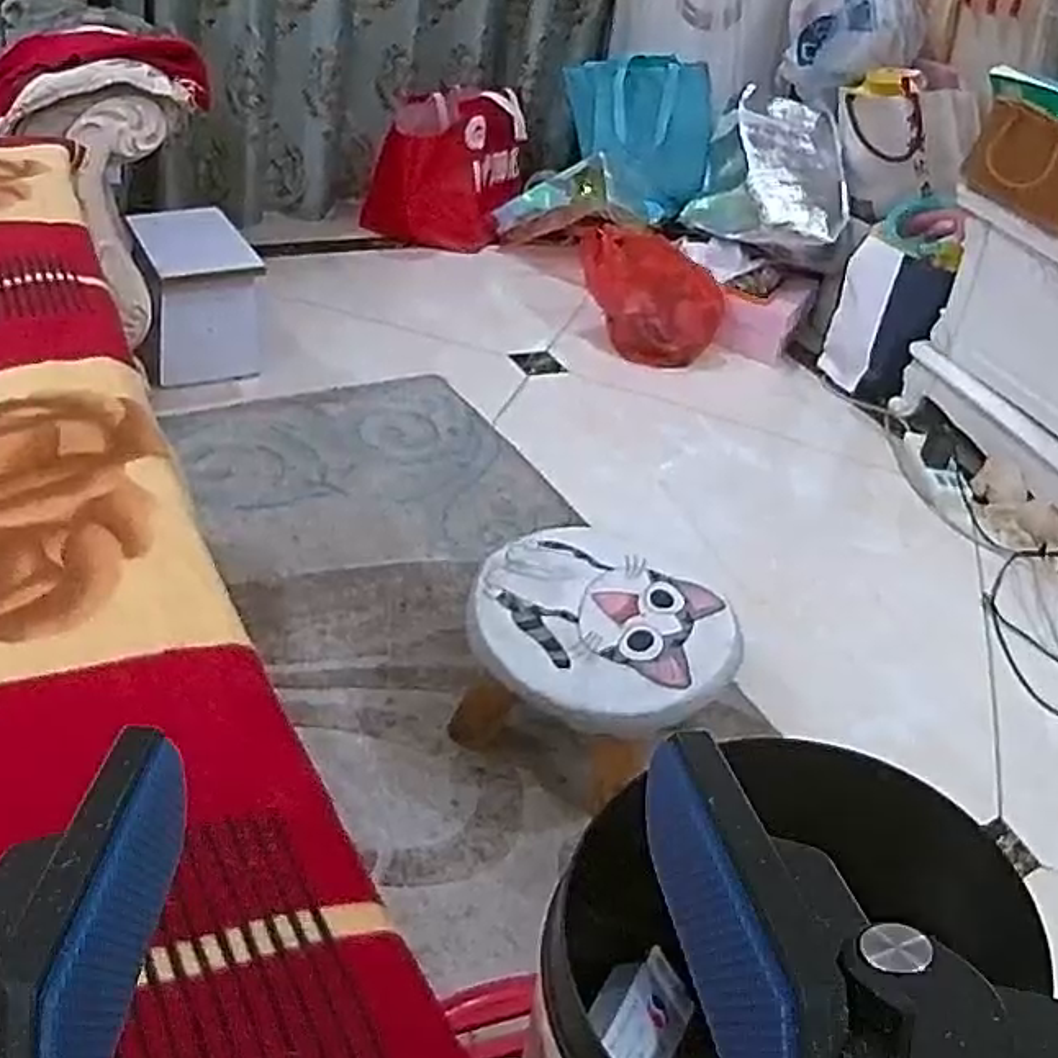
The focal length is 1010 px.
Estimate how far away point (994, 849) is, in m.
0.351
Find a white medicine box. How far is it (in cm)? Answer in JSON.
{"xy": [203, 280], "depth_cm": 149.2}
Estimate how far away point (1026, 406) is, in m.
1.476
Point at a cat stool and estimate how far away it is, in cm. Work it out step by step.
Pixel: (577, 628)
Edges: (467, 605), (691, 717)
Apparent span = sqrt((691 - 467)^2 + (717 - 605)^2) = 250 px
Real span: about 23.3 cm
Distance from the camera = focal length * real span / apparent span = 1010 * 23.3 / 250 = 94.1 cm
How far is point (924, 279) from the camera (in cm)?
164.5
